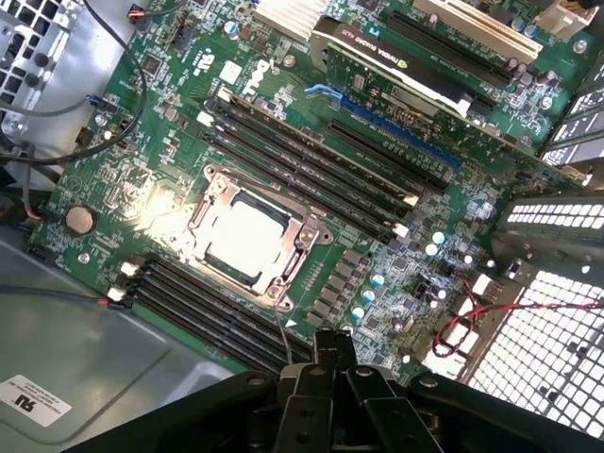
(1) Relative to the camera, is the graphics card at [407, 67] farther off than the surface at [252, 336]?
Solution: Nope.
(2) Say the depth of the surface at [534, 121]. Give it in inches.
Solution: Maybe 9.7 in.
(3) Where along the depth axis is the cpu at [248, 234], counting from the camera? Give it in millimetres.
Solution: I'd say 254 mm.
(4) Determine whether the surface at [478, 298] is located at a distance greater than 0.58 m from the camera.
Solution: Nope.
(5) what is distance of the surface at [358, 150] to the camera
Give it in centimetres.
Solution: Close to 25.5 cm.
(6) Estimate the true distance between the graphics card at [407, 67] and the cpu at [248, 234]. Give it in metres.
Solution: My estimate is 0.141 m.
